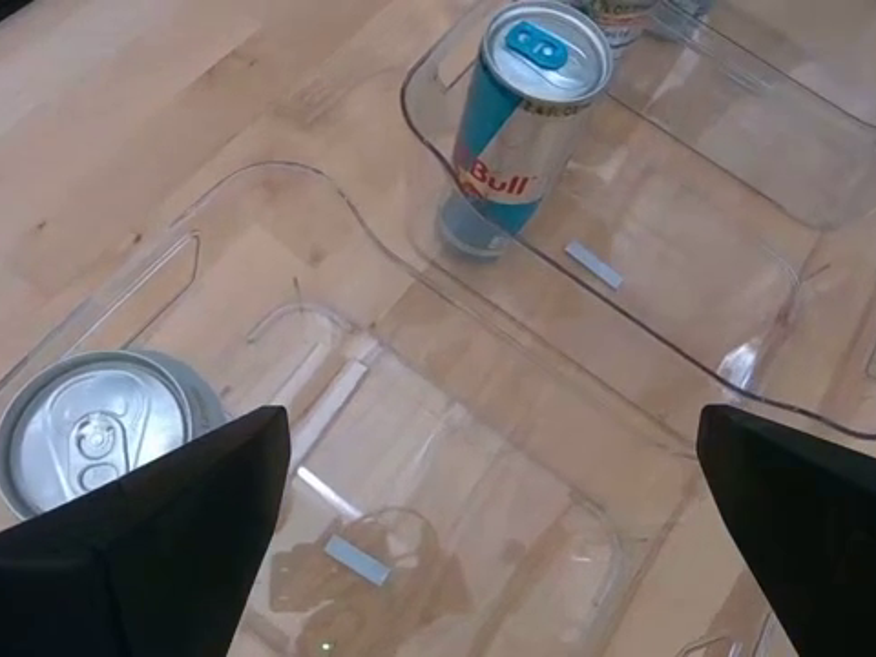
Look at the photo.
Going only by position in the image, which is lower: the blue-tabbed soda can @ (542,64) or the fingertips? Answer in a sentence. In the image, the fingertips appear lower than the blue-tabbed soda can @ (542,64).
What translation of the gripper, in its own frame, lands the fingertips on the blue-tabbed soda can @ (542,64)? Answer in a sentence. Using the gripper's own axes, the move from the fingertips to the blue-tabbed soda can @ (542,64) is 2.9 cm right, 7.6 cm up and 15.2 cm forward.
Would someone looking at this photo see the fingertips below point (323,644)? No.
